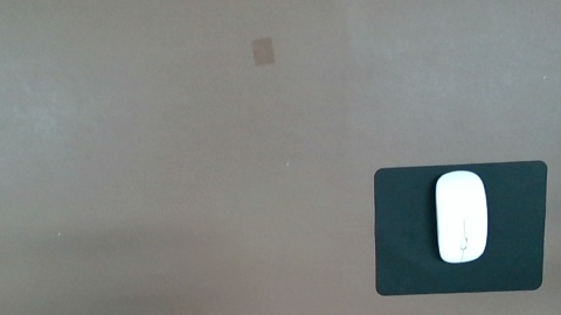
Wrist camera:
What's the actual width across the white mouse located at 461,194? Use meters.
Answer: 0.058 m
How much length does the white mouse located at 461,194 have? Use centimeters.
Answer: 11.2 cm
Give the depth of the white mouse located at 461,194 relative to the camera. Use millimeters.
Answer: 530 mm
